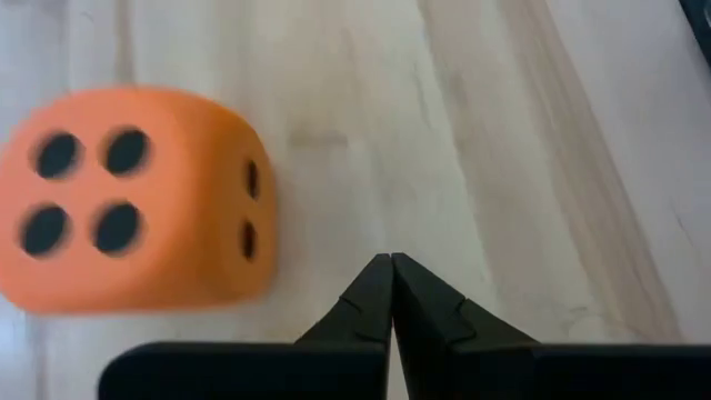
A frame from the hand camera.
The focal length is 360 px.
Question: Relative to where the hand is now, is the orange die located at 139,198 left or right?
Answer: Easy: left.

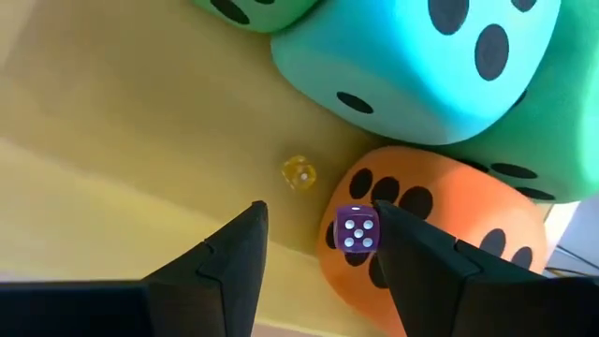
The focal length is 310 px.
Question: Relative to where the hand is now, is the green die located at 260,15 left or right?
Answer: Easy: left.

